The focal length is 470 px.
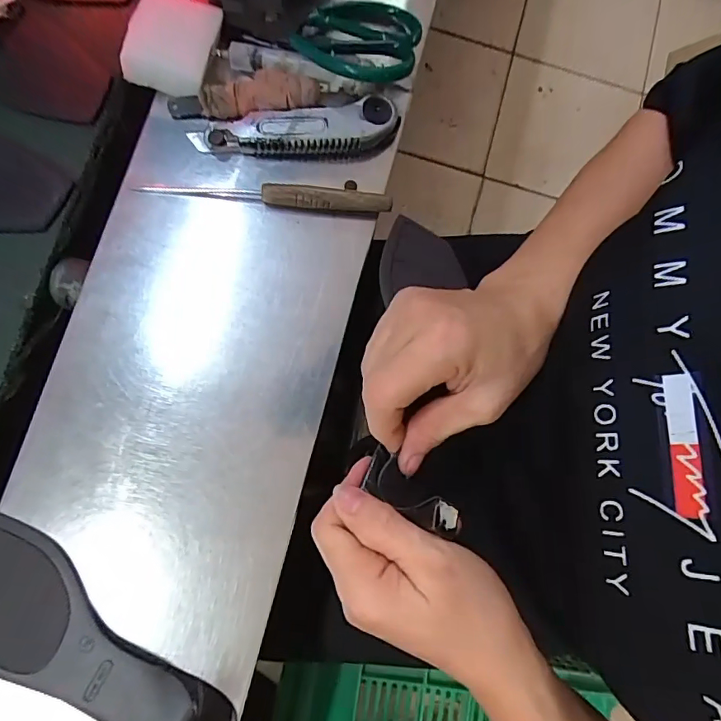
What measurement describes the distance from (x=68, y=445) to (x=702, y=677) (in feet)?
1.216

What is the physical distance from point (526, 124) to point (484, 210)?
26.3 cm

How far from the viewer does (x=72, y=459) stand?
0.331 meters

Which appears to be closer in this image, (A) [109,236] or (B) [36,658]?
(B) [36,658]

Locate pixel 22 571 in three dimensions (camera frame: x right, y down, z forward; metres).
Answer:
(-0.225, 0.140, 0.311)

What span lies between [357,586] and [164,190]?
32.5 cm

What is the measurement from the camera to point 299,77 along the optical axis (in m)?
0.376

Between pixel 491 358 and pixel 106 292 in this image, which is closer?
pixel 491 358

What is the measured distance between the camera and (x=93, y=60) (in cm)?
40.5

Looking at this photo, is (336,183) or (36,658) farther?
(336,183)

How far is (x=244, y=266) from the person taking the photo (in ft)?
1.196

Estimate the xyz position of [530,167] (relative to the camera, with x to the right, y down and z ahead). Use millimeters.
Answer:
(460, -525, 1267)

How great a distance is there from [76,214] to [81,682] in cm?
34.4

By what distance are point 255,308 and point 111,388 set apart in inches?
4.68

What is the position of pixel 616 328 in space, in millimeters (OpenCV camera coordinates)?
(113, -14, 207)

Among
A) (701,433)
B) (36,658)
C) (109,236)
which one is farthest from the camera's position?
(109,236)

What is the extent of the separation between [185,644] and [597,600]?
0.269 meters

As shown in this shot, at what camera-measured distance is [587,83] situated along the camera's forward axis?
4.193 feet

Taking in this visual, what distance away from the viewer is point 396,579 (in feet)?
0.735

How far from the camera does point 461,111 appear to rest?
1495 millimetres

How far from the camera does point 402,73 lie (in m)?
0.366

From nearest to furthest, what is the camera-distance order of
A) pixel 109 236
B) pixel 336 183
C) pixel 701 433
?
pixel 701 433 → pixel 109 236 → pixel 336 183

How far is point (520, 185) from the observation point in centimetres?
127.2
